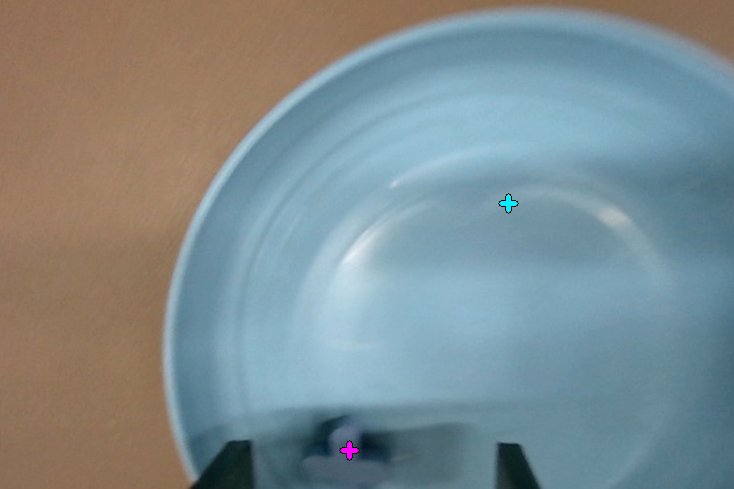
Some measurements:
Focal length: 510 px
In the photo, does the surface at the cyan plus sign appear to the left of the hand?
No
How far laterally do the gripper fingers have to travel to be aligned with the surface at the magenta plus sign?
To line the gripper up with the surface at the magenta plus sign, it needs to move 0.3 in left.
